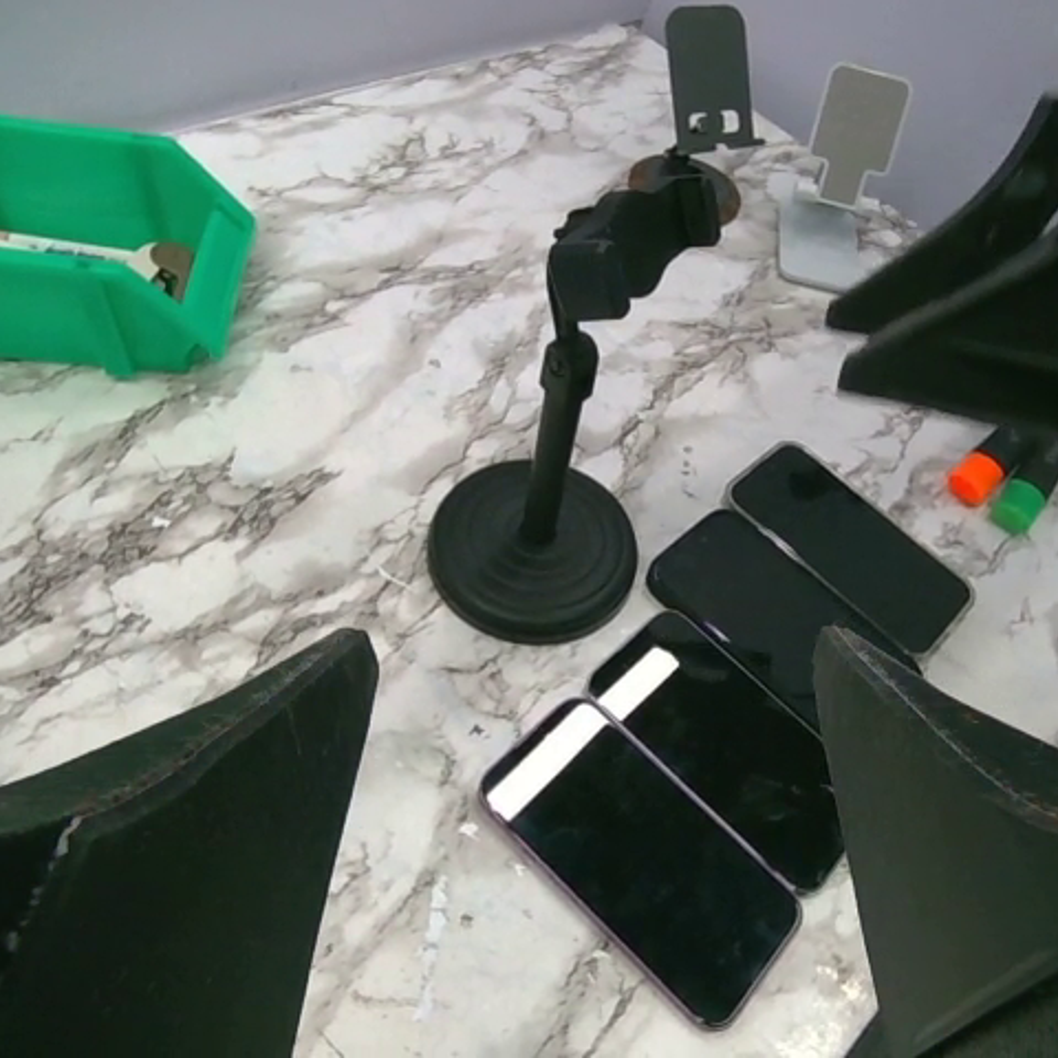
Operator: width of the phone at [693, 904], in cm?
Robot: 7.0
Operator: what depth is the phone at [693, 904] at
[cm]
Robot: 37.4
